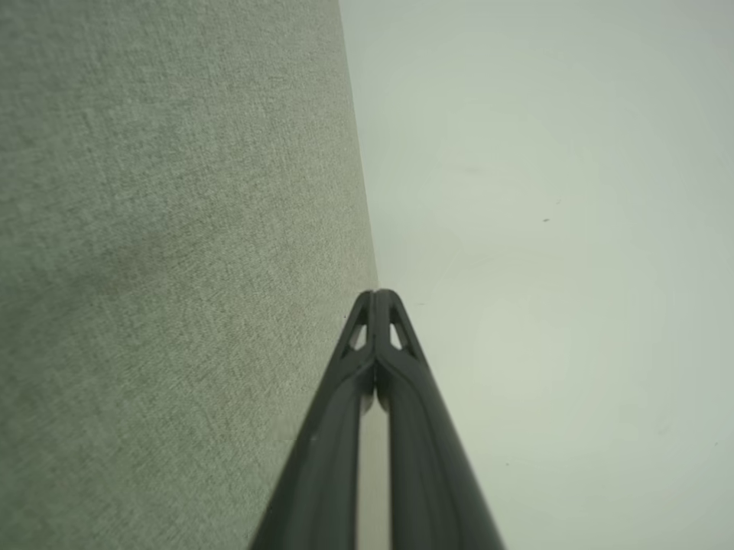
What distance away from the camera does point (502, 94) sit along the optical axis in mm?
373

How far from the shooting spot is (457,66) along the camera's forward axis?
377 millimetres

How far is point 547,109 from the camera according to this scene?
1.220 feet

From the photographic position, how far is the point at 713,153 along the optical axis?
34.3cm

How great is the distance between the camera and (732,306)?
1.259ft

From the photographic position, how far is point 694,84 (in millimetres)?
322

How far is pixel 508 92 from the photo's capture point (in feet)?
1.22

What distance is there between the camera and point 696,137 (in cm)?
34.1

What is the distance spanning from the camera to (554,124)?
1.241 feet
